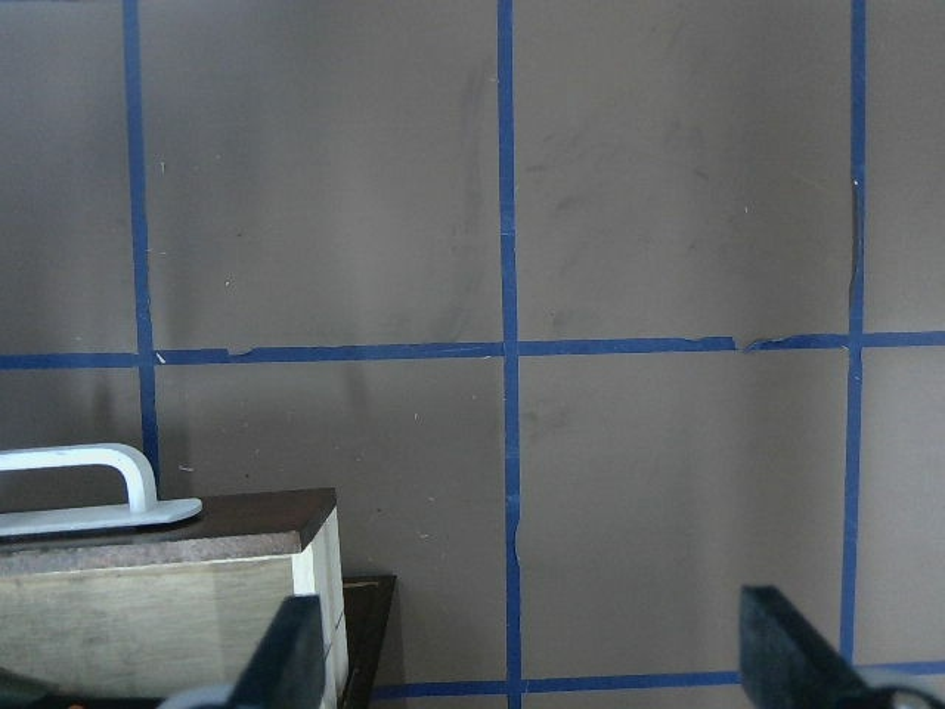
the handle distance along gripper axis: 7.1 in
the handle offset from gripper (L/R): left: 7.5 in
